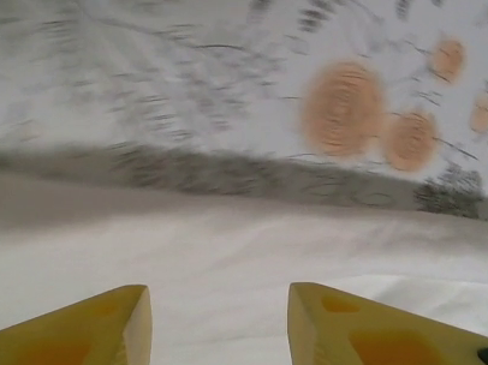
fingertip plane to the white cloth at (9, 249) ... 2.2 in
side offset the white cloth at (9, 249) ... left 2.8 in
